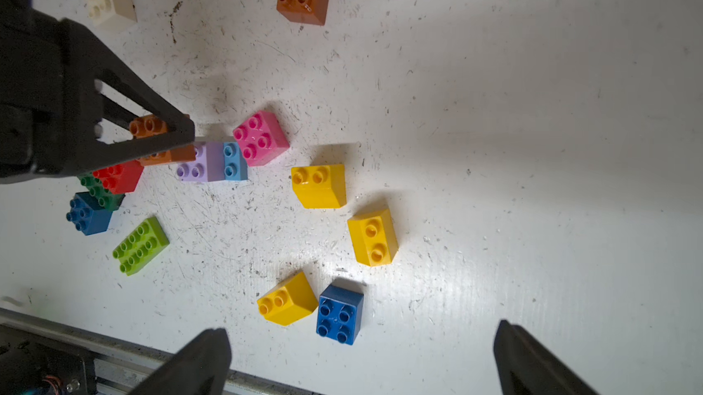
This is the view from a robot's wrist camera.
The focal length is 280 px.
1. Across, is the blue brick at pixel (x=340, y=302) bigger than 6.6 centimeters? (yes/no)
no
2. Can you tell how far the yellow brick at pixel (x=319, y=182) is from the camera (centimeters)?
19.4 centimeters
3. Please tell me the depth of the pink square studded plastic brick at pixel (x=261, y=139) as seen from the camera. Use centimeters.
21.8 centimeters
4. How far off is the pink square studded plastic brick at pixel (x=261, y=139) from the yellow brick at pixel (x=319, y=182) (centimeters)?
6.3 centimeters
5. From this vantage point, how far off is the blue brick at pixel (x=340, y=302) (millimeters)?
214 millimeters
